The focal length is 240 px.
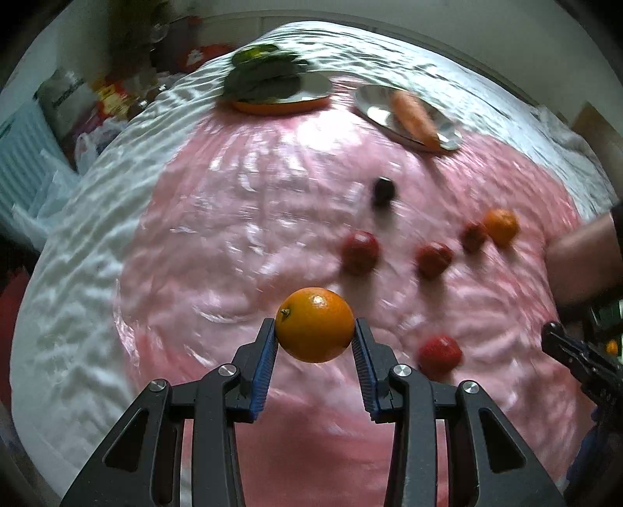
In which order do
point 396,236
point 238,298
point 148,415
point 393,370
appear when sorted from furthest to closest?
point 396,236
point 238,298
point 393,370
point 148,415

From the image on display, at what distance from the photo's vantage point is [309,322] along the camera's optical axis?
0.320 ft

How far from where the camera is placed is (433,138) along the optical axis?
23.7 cm

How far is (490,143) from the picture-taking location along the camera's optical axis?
1.053 ft

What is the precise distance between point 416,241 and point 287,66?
0.296 m

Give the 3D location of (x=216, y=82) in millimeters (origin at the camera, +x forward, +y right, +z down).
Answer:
(316, -174, -328)

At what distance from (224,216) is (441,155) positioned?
0.944 feet

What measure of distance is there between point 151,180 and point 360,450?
0.295m

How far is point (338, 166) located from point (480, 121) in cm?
43.9

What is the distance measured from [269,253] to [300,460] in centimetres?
14.8

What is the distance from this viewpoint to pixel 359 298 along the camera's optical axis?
0.585 ft

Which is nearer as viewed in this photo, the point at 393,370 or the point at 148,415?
the point at 148,415

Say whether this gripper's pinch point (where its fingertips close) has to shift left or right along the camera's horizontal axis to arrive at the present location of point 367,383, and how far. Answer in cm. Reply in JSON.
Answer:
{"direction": "right", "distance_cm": 1.9}

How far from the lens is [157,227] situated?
0.175 meters

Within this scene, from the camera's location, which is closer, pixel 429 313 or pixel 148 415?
pixel 148 415

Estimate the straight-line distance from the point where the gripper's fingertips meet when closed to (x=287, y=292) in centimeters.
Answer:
4.3

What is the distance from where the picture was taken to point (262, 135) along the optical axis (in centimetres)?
23.1

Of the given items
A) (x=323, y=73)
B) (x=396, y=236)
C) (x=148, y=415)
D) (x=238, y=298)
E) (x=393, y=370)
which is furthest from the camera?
(x=323, y=73)

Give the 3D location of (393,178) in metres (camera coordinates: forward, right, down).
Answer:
(0.230, 0.085, -0.089)

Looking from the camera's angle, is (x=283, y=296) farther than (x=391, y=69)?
No

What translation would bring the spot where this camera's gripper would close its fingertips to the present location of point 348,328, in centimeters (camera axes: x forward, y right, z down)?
(-2.9, 1.6, -0.6)

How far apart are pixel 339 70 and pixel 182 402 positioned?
52.2 cm

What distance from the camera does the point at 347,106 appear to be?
29.6 cm

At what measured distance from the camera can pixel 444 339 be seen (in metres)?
0.152

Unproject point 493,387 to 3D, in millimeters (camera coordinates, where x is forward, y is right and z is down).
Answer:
(140, 156, 106)

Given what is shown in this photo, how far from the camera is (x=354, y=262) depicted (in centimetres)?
17.6

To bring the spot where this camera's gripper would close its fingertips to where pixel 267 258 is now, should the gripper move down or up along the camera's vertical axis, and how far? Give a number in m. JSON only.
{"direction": "up", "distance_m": 0.038}
